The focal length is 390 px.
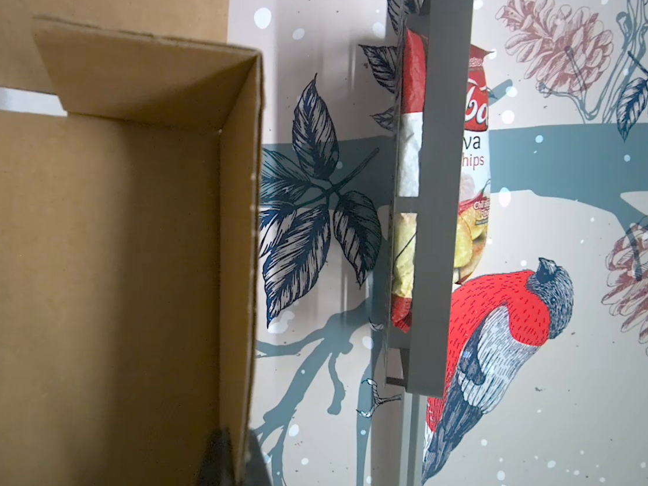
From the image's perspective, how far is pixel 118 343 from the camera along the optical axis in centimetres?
10.8

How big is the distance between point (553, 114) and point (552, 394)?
0.392 metres

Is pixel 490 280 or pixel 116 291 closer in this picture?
pixel 116 291

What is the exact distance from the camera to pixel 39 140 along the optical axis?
0.095 meters

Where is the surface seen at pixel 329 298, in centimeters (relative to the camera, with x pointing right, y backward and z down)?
(0.1, -60.2, 7.5)

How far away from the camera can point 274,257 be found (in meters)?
0.570

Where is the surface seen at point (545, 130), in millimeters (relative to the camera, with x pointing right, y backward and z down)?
(293, -625, -148)

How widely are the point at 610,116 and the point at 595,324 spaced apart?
0.283 metres

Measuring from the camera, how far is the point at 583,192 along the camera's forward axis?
2.156 feet

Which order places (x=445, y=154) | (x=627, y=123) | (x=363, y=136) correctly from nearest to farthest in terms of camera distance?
(x=445, y=154) → (x=363, y=136) → (x=627, y=123)

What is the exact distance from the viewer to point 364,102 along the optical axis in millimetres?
558

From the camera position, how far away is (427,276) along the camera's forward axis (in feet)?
1.432

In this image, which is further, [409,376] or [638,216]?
[638,216]

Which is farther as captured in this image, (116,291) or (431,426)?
(431,426)

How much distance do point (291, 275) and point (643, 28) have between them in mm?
558

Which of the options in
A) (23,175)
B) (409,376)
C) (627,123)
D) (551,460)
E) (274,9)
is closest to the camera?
(23,175)

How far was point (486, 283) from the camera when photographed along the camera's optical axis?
654 mm

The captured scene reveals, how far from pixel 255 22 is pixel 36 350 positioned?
500 millimetres

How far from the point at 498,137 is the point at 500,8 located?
15.7 cm

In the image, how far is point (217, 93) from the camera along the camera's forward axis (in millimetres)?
100

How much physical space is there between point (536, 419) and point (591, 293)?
0.648 ft

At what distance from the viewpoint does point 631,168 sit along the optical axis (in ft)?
2.178

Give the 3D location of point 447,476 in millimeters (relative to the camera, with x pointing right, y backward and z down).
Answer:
(179, -694, 340)
